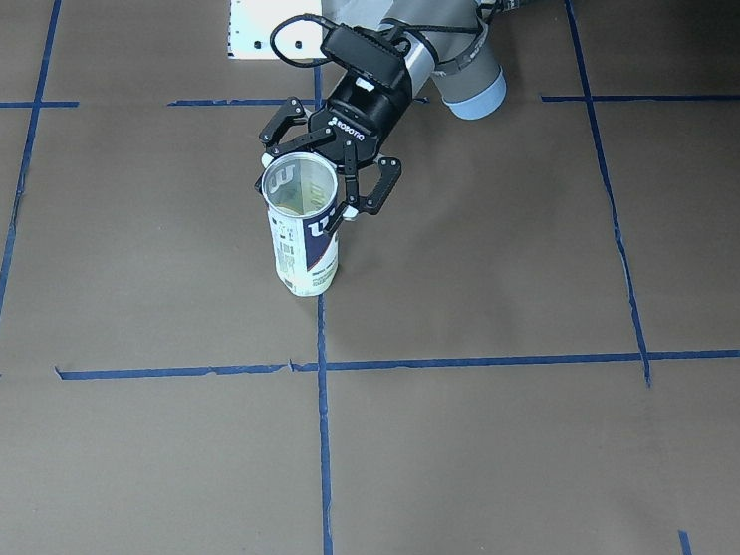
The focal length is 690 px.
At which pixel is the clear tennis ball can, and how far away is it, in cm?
(300, 188), 76.4 cm
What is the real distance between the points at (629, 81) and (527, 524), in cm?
66.8
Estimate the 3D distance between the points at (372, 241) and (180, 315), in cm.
26.2
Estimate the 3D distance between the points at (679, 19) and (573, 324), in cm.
56.5
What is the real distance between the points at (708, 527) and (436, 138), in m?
0.596
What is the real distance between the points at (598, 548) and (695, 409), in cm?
21.4
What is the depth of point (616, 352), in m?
0.858
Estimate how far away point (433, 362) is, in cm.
84.1
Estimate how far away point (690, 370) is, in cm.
85.1
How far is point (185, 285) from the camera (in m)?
0.869
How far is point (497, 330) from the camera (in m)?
0.865
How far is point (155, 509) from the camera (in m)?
0.759
